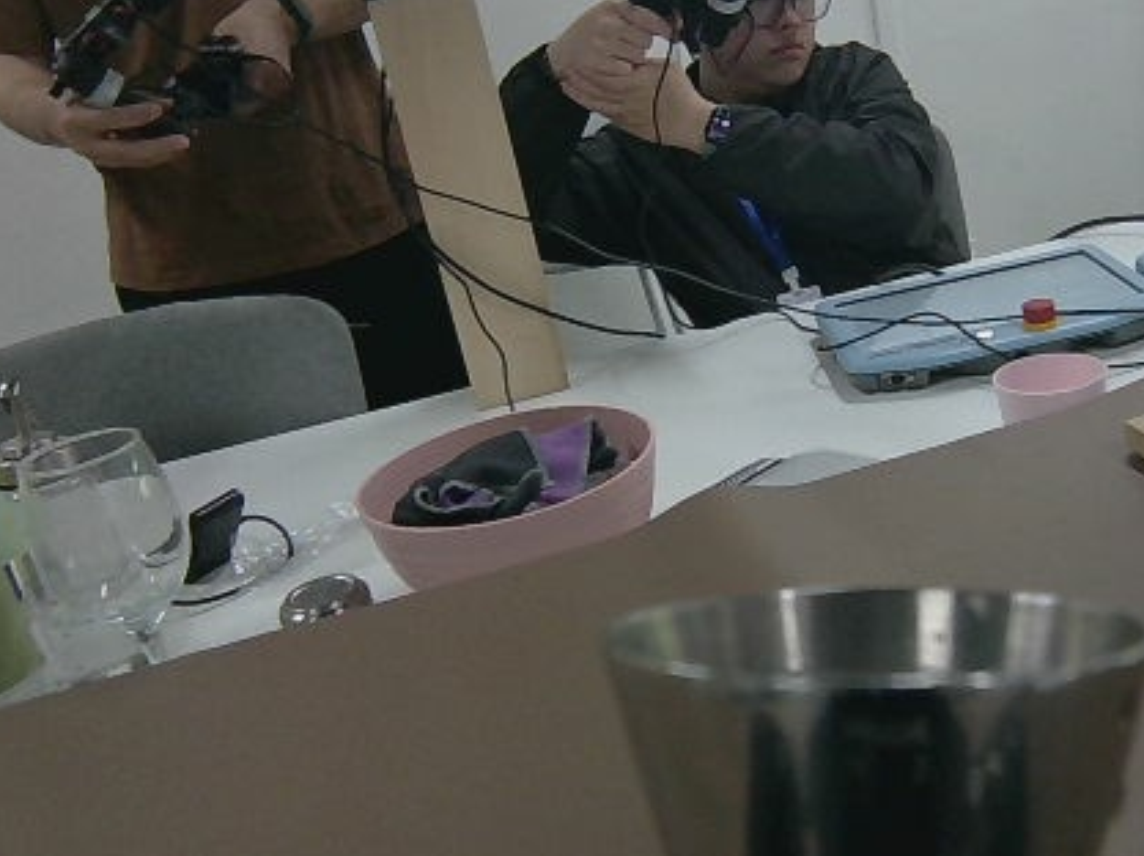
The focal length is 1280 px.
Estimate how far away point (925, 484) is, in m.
0.681
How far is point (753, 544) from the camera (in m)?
0.644
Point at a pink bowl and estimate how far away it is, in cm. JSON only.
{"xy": [426, 555], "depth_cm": 74.9}
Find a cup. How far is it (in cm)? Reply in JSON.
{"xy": [879, 769], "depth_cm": 15.8}
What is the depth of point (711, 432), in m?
1.100
